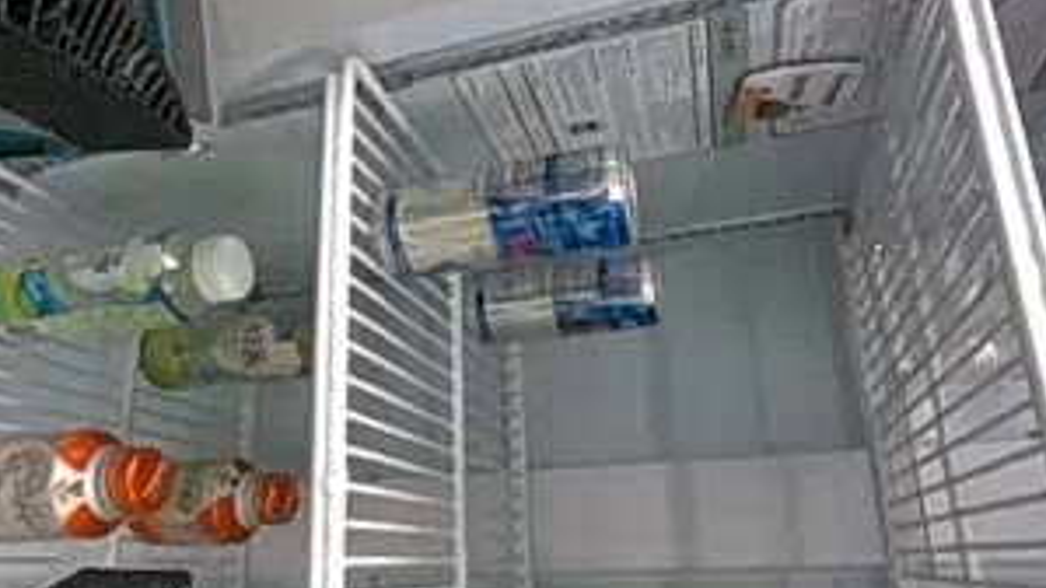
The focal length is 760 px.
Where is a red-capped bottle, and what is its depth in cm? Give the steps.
Pixel: (36, 488)
Edges: (55, 436), (60, 538)
Apparent span = sqrt((60 - 55)^2 + (538 - 436)^2) = 102 px
Actual span ≈ 5.8 cm
Distance = focal length * actual span / apparent span = 760 * 5.8 / 102 = 43.2 cm
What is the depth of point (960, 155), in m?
0.331
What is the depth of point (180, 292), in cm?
45.1
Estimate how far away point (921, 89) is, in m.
0.381
